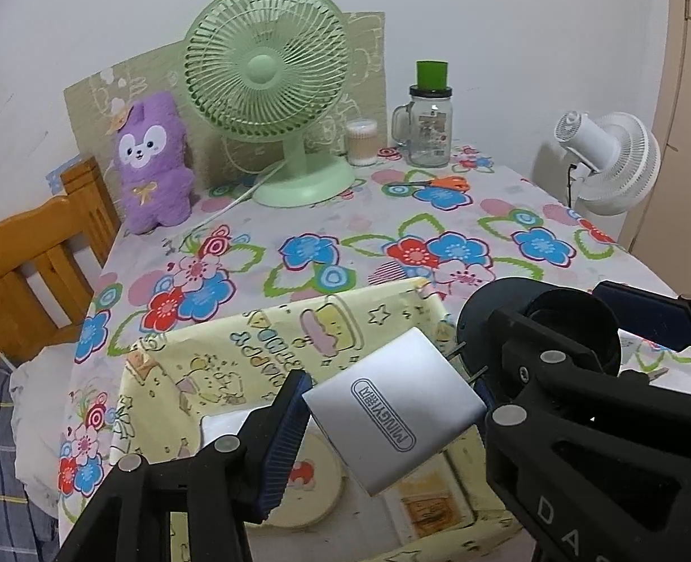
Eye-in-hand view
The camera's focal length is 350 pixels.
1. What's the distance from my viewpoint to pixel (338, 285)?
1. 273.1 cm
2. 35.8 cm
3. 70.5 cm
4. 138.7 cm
2
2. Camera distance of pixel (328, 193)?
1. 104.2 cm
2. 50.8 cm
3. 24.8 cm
2
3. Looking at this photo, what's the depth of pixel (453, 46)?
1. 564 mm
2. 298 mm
1
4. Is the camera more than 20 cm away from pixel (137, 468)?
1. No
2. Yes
1
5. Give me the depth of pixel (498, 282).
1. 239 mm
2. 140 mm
2
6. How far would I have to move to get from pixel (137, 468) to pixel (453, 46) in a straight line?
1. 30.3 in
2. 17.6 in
1
